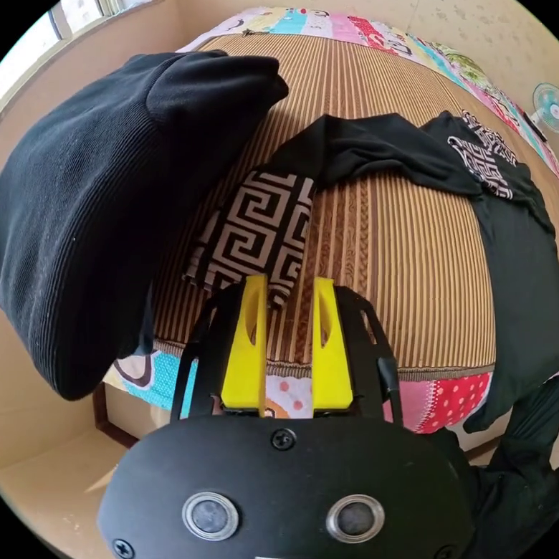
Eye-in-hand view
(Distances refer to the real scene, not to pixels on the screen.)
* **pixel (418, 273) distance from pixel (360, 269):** 77 millimetres
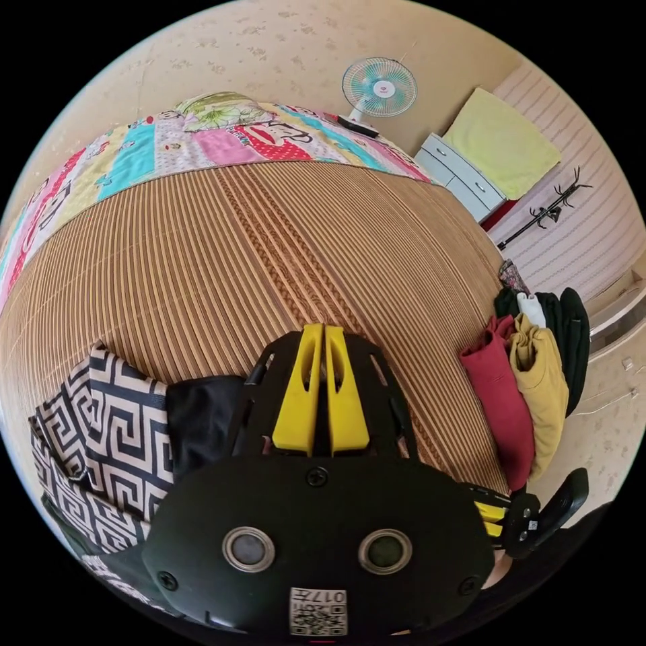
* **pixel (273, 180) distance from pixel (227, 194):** 77 millimetres
